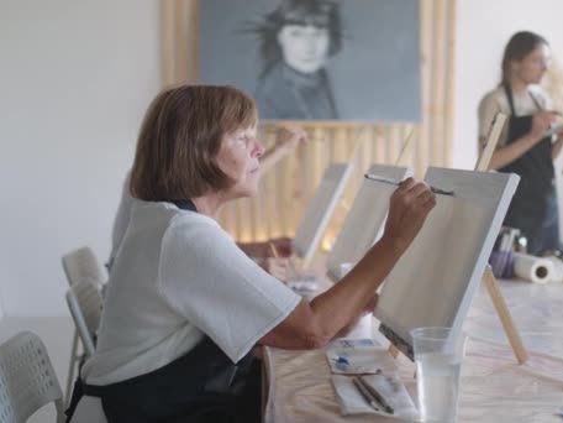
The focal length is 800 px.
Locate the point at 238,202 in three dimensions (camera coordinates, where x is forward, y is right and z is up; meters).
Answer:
(4.89, -0.26, 0.06)

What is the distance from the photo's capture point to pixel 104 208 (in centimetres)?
484

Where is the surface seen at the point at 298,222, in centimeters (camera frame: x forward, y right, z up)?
(493, 10, -6)

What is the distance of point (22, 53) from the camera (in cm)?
475

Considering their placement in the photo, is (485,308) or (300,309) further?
(485,308)

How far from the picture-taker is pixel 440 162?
16.4 feet

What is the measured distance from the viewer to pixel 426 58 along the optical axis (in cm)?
495

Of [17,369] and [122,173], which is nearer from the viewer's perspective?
[17,369]

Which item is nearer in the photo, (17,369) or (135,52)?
(17,369)

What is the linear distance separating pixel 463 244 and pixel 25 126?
3.91 meters

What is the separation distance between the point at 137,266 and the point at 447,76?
3955 millimetres

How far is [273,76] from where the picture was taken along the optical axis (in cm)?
465

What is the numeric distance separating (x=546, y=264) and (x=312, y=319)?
1365 mm

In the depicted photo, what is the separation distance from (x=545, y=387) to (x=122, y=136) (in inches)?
148

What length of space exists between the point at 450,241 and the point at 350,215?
1066mm

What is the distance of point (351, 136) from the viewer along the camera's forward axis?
4.93 metres

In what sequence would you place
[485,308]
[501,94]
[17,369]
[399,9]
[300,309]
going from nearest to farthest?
[300,309], [17,369], [485,308], [501,94], [399,9]

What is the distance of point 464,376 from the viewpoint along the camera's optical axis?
1479mm

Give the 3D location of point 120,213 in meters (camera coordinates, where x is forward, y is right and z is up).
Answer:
(2.81, -0.56, -0.01)

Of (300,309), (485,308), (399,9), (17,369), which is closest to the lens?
(300,309)

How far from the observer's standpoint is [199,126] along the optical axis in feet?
4.61

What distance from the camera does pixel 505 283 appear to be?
2434 millimetres

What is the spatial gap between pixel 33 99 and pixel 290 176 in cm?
159
